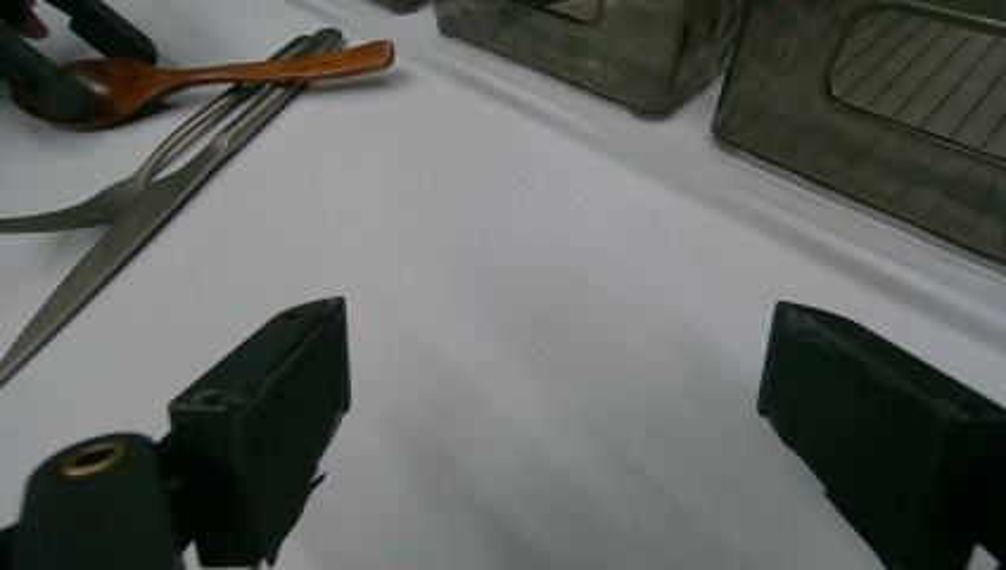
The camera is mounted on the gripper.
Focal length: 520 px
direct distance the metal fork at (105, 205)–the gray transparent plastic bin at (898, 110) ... 32.3 cm
